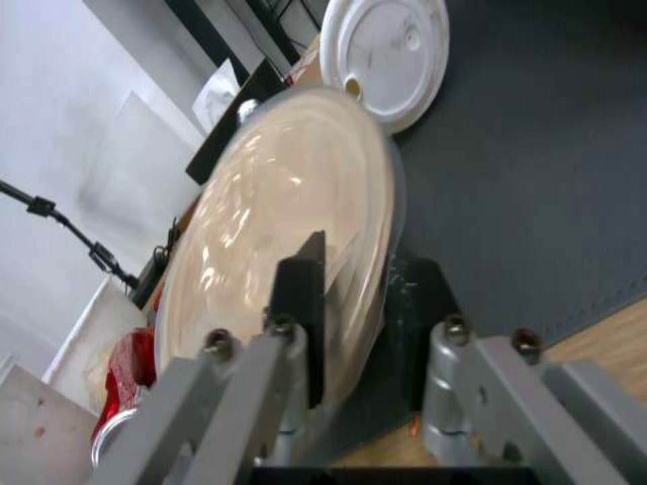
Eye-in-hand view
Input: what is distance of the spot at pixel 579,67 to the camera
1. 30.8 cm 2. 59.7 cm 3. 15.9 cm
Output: 3
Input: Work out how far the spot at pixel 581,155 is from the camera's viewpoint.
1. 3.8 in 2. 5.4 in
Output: 2
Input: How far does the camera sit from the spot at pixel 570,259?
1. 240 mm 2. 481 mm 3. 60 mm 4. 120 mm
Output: 4
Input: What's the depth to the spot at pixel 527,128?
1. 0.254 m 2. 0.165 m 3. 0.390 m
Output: 2
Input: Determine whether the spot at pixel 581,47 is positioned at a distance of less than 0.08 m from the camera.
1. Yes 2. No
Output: 2
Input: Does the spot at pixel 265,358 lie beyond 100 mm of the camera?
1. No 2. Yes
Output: 1
